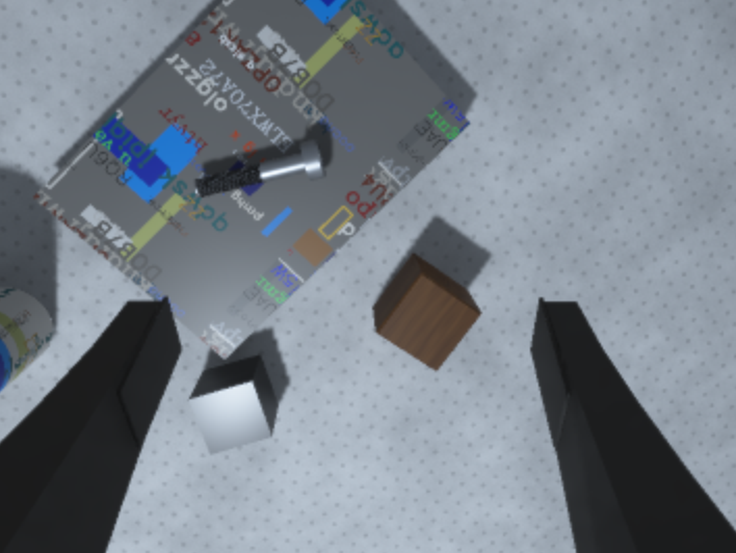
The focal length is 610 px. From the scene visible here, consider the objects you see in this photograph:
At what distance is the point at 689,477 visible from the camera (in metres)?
0.090

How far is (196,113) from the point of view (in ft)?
1.166

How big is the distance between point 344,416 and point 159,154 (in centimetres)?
21.8

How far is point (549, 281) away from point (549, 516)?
193mm

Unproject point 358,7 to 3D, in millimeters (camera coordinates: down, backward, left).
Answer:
(-153, -340, 5)

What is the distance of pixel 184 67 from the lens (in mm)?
348

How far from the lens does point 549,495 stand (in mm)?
476

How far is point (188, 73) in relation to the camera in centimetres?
34.9

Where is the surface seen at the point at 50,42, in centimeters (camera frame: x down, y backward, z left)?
(-13.8, -36.6, 18.7)

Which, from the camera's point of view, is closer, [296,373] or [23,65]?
[23,65]

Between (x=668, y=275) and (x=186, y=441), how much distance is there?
362 mm

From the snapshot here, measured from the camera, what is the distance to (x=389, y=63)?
1.149 feet

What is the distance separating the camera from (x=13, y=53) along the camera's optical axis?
0.367 m

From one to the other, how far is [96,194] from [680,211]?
37.9 cm

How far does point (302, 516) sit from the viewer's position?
1.545ft
